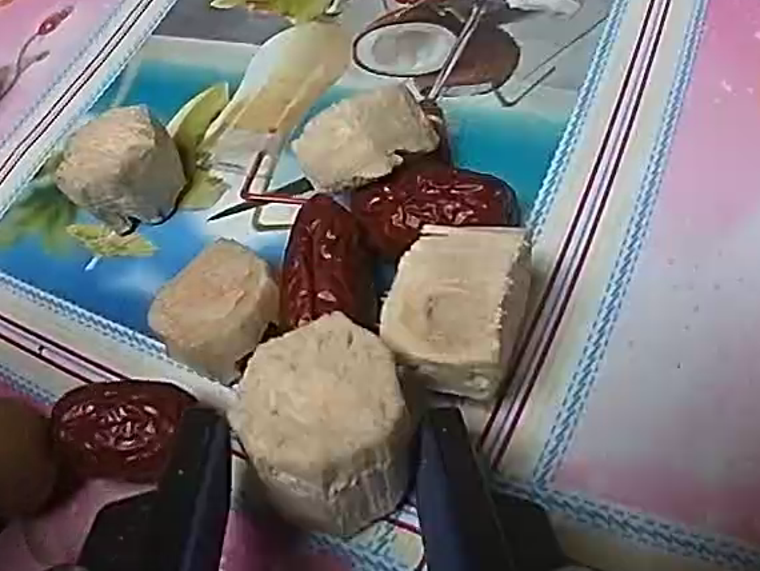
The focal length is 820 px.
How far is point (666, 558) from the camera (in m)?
0.106
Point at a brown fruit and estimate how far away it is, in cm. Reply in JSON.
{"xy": [2, 452], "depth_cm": 13.0}
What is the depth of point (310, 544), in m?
0.123
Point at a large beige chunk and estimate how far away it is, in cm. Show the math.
Location: (319, 399)
Edges: (250, 465), (407, 394)
Span in the image = √((407 - 250)² + (465 - 394)²) = 172 px
Real span ≈ 2.4 cm
Distance = focal length · real span / span in the image = 820 · 2.4 / 172 = 11.4 cm
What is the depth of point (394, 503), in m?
0.120
